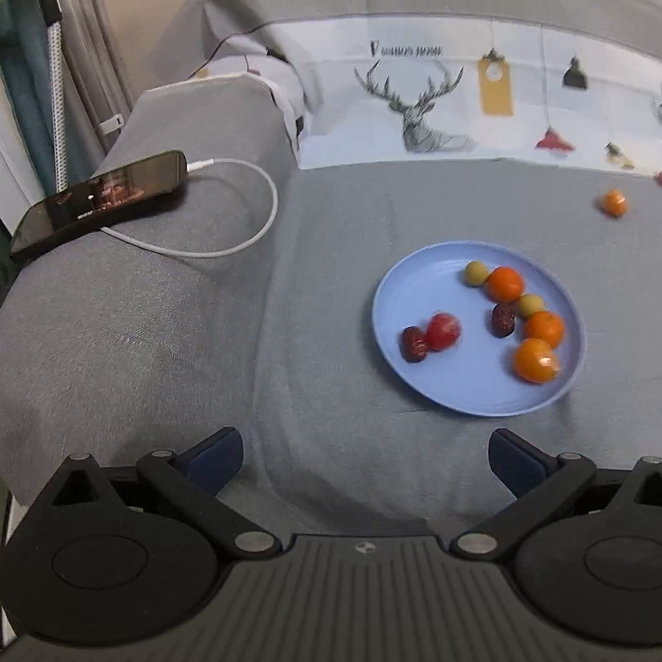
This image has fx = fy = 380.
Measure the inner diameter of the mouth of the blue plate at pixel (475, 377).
0.182 m.
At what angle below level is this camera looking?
53°.
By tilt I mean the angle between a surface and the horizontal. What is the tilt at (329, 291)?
0°.
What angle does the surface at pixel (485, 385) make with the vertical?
90°.
